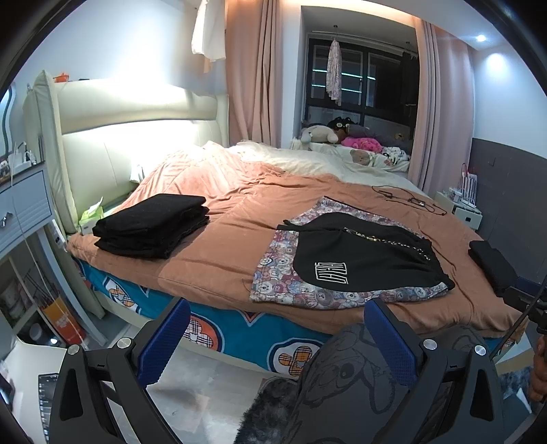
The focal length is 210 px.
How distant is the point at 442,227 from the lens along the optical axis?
71.3 cm

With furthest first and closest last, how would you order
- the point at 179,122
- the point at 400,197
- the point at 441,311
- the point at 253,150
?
the point at 253,150, the point at 179,122, the point at 400,197, the point at 441,311

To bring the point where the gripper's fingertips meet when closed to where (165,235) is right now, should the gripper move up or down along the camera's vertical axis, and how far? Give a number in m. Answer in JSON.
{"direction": "up", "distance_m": 0.039}

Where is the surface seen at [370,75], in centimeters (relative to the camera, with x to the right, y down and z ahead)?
(125.4, -209.7, 192.9)

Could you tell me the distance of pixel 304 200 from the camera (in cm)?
87.0

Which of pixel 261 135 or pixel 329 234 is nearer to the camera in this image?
pixel 329 234

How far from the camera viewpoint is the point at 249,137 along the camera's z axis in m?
1.771

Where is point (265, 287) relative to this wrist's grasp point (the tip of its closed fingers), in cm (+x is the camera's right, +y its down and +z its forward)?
(-1.6, 6.1, 25.7)

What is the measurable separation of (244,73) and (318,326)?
2.037 meters

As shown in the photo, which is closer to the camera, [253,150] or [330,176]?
[330,176]

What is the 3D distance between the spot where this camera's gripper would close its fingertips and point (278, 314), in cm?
28.1

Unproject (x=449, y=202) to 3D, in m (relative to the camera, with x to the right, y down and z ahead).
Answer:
(1.510, -0.300, 1.333)

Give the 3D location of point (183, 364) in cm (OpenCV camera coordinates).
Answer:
(-31.9, 44.7, 59.0)

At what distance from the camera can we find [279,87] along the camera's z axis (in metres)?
1.553

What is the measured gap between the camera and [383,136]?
177.1 centimetres

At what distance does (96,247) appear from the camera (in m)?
0.449

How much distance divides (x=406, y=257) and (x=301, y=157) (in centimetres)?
108.0

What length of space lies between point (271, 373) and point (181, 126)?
1.487 metres

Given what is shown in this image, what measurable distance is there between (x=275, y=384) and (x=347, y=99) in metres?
2.920

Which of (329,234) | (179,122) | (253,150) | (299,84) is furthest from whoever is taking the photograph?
(299,84)

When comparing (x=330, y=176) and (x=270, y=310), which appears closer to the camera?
(x=270, y=310)

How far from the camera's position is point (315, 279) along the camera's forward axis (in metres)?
0.416

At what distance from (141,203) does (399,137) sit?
2.901 metres

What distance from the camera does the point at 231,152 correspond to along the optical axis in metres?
1.366

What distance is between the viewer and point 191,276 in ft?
1.334

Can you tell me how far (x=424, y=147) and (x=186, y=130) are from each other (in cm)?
198.4

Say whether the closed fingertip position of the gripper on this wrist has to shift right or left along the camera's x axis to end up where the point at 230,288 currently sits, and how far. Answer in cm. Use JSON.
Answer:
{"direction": "left", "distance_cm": 8.4}
